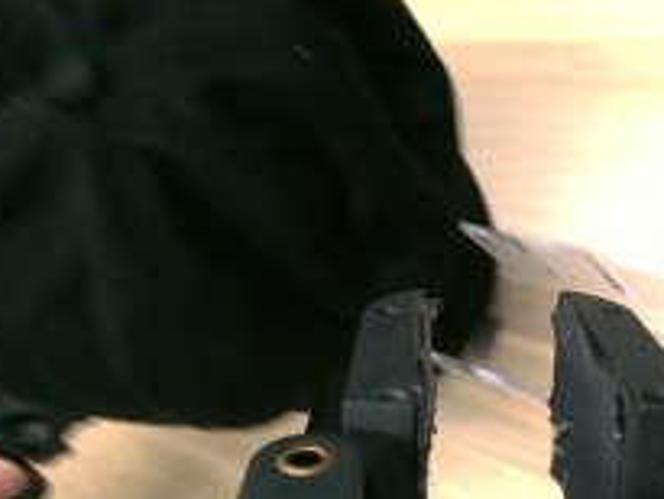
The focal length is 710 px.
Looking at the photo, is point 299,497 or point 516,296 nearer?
point 299,497

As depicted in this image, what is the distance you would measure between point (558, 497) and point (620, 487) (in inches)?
11.01

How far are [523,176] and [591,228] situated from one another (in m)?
0.061

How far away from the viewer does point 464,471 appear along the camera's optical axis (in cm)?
36.1

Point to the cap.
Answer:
(166, 192)

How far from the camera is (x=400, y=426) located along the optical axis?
0.076 meters

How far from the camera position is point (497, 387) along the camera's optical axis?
0.369 metres

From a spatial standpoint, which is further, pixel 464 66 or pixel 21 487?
pixel 464 66

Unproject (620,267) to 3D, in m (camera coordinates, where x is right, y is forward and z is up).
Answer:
(0.151, 0.351, -0.009)

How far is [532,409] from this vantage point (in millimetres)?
351

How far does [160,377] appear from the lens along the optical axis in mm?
234

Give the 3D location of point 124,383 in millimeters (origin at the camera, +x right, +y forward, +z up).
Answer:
(-66, 235, -44)

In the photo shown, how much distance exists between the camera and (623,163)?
0.378 m

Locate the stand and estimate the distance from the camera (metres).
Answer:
[620, 283], 0.349 metres

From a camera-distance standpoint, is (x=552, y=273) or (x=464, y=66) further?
(x=464, y=66)

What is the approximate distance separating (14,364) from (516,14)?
0.384 m

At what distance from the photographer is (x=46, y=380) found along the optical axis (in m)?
0.240

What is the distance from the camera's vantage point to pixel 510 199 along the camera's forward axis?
16.35 inches

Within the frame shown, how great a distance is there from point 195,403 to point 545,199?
24.6 centimetres
